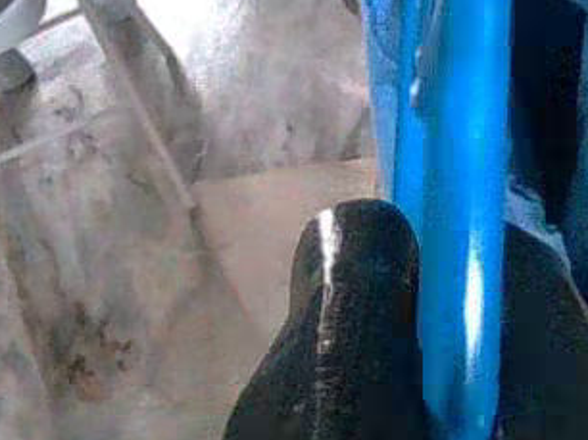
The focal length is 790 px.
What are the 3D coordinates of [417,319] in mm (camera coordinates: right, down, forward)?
(11, 8, 65)

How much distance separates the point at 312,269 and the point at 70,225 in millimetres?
1181

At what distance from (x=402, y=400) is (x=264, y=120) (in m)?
1.18

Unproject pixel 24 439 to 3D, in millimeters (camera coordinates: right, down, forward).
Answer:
(-341, 278, 1024)

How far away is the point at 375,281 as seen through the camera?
0.07 meters

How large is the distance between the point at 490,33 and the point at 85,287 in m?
1.11

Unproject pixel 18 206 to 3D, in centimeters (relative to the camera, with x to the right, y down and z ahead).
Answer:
(-43.7, -2.2, 127.5)

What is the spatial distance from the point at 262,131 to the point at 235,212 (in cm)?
16.0

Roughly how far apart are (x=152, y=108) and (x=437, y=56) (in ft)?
4.26

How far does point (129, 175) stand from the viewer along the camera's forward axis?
4.047ft

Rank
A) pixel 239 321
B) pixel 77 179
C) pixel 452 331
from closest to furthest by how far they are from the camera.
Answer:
pixel 452 331 < pixel 239 321 < pixel 77 179

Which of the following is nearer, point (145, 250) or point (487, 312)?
point (487, 312)

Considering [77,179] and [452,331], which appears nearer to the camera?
[452,331]

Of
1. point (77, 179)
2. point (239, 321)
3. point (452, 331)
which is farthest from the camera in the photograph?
point (77, 179)

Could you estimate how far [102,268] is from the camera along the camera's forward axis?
3.735ft

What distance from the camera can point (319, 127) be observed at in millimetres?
1180

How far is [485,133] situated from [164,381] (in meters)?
0.97

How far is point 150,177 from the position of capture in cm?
121.5

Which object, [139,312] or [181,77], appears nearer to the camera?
[139,312]

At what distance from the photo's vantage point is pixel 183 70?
136.6 cm

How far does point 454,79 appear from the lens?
66mm

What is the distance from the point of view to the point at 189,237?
1.12 meters

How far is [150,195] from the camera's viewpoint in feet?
3.91
